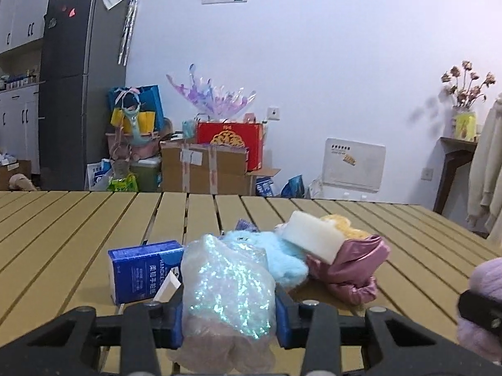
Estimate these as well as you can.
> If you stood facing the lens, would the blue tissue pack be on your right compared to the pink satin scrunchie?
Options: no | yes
yes
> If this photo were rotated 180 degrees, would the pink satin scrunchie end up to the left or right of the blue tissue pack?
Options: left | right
left
